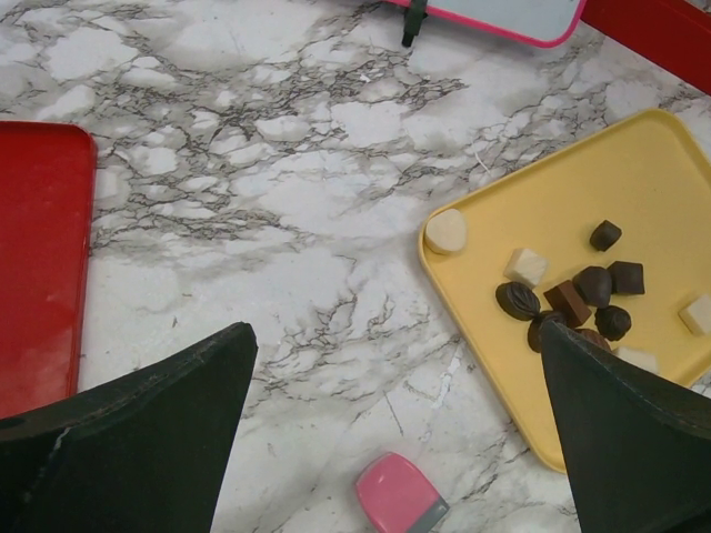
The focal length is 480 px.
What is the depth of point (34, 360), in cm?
28.5
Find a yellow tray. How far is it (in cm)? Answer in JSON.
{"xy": [636, 178], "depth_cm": 44.1}
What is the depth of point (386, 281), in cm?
35.7
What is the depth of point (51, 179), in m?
0.314
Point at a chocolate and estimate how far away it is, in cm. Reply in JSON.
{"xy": [518, 300], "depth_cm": 36.3}
